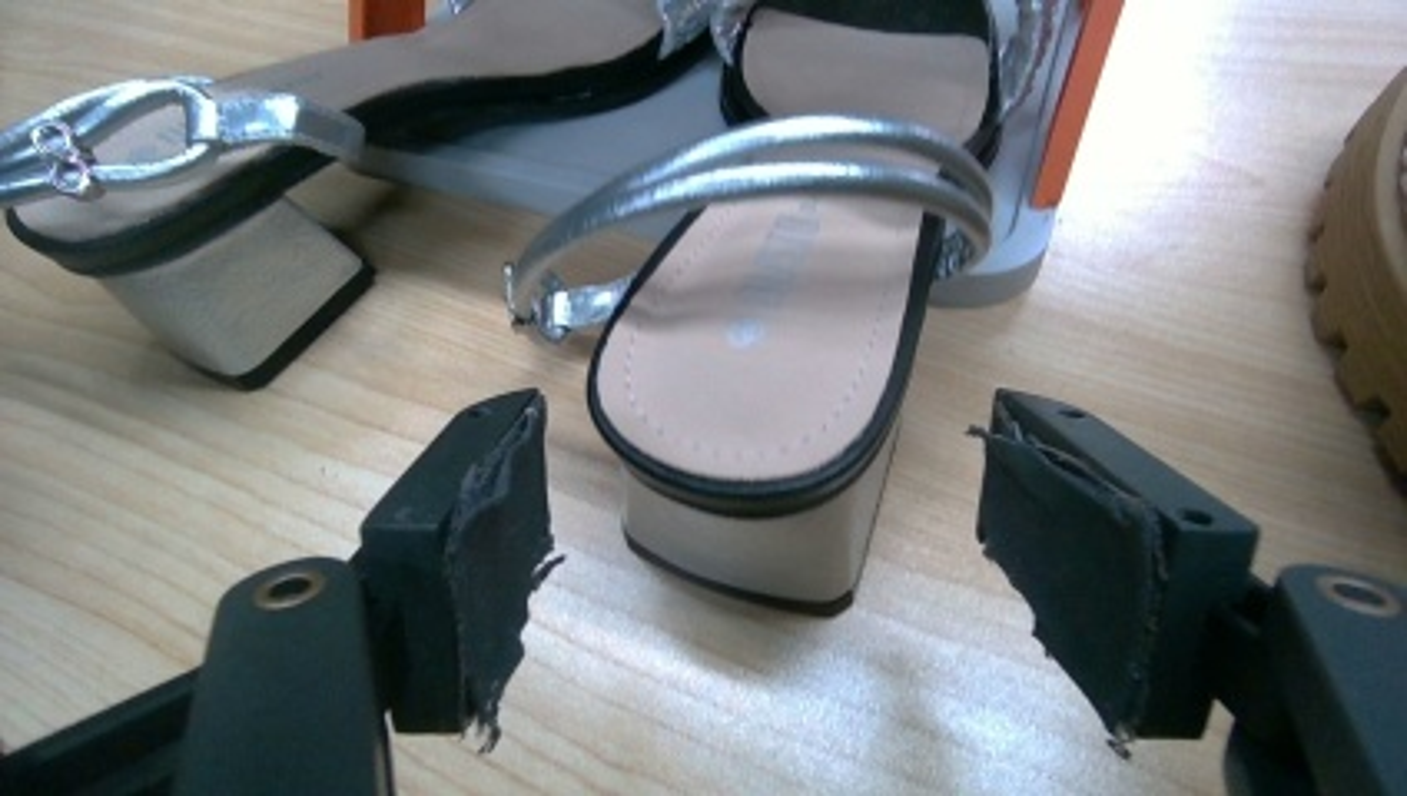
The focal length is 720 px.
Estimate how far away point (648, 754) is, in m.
0.133
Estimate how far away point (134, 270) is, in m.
0.161
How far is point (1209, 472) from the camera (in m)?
0.156
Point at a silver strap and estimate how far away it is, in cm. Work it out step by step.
Pixel: (51, 167)
Opposite edges: (168, 82), (182, 177)
Span in pixels = sqrt((182 - 168)^2 + (177 - 82)^2) = 96 px
Real span ≈ 2.0 cm
Distance from the camera = focal length * real span / span in pixels = 720 * 2.0 / 96 = 15.0 cm
